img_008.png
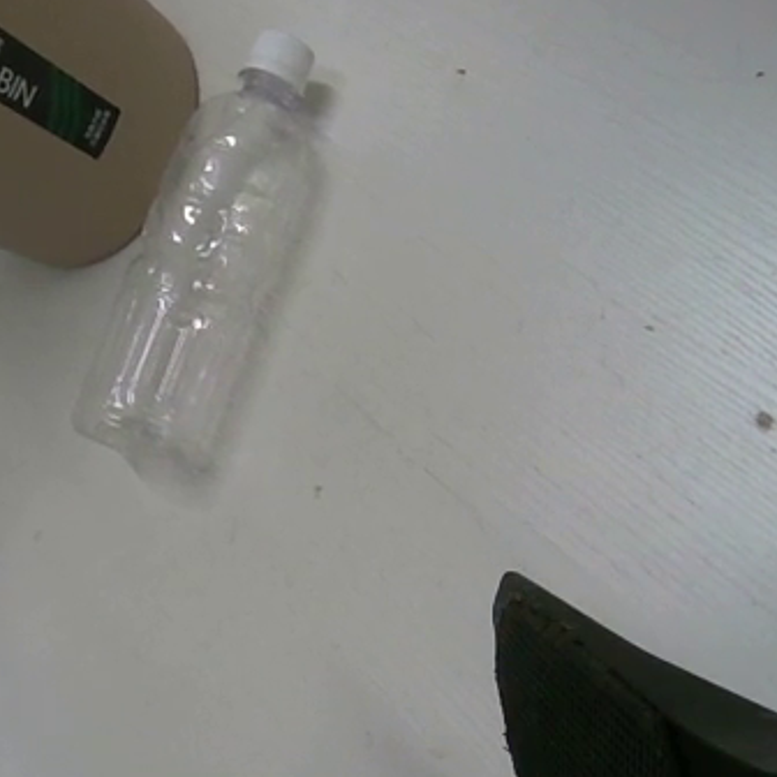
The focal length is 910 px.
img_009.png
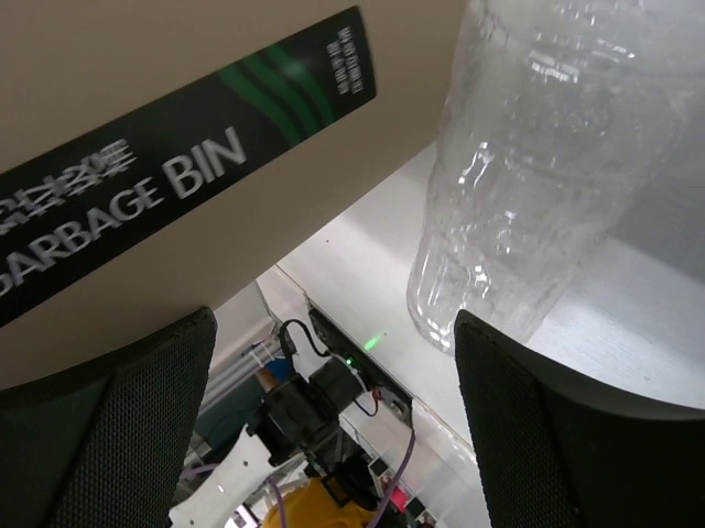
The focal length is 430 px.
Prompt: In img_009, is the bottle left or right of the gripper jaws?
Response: right

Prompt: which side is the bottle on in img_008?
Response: left

